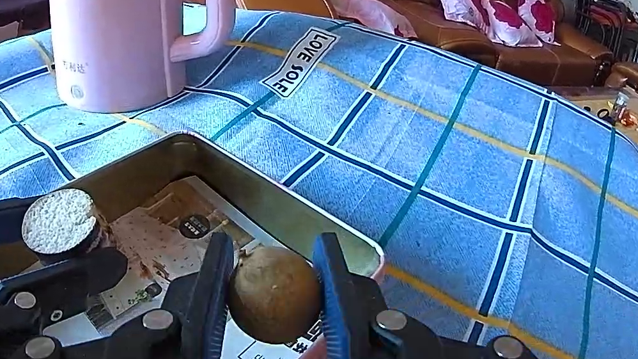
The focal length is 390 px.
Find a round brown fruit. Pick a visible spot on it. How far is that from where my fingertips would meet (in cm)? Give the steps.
Where the fingertips would meet: at (272, 250), depth ~ 12.9 cm
Round brown fruit: at (275, 294), depth ~ 9.4 cm
Ahead = object depth - fingertip depth = 9.4 - 12.9 = -3.5 cm
Right of the fingertips ~ 0.0 cm
Down from the fingertips ~ 0.2 cm
Total distance = sqrt(ahead**2 + right**2 + down**2) = sqrt((-3.5)**2 + 0.0**2 + 0.2**2) = 3.5 cm
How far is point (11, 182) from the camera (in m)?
0.238
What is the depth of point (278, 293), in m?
0.094
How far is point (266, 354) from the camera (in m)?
0.167
